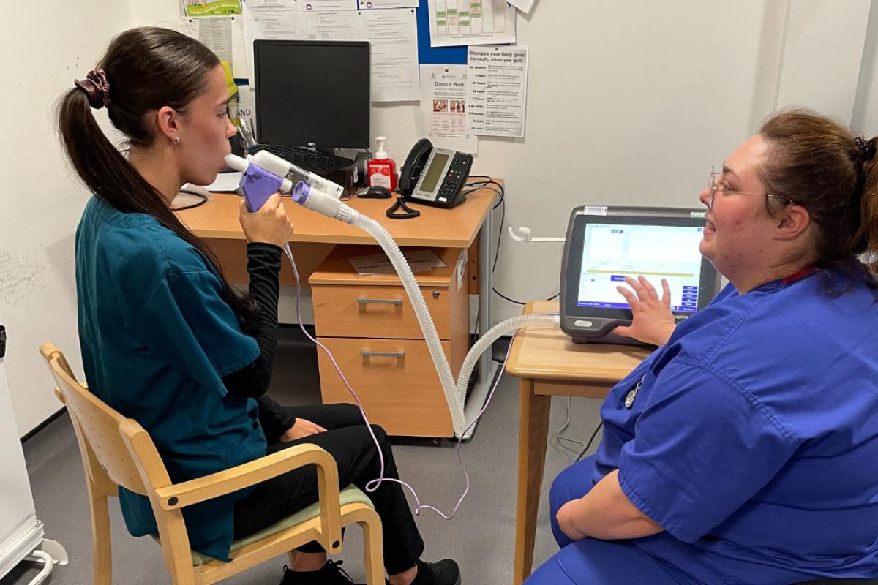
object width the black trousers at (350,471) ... 0.3 m
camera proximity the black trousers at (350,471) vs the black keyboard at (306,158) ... the black trousers
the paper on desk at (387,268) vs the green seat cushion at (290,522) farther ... the paper on desk
